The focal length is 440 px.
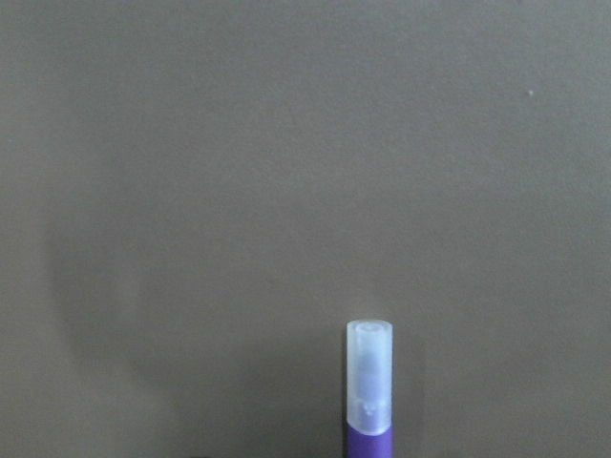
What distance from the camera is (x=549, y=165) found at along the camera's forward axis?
0.495 feet

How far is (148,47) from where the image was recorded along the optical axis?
151 mm

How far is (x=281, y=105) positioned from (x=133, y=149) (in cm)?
5.4

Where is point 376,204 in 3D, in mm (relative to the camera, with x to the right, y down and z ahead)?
(24, -8, 154)

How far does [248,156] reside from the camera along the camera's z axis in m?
0.154

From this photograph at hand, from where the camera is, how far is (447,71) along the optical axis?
0.488 ft

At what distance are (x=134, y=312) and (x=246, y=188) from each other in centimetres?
6.2

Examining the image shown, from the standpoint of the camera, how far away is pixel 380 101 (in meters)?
0.150

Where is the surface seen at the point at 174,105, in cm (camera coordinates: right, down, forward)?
(-4.6, -4.2, 15.3)

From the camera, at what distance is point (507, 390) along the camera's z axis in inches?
6.30

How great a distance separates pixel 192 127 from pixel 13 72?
66 mm

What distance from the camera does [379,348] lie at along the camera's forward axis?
14.9 cm

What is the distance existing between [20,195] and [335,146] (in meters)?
0.114

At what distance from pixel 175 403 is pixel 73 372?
0.040m

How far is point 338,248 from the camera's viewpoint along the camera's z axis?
0.156 metres

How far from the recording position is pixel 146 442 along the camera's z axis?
16.7 cm

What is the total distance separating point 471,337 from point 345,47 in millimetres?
111

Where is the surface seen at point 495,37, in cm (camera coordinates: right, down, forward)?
(6.3, -6.3, 14.7)
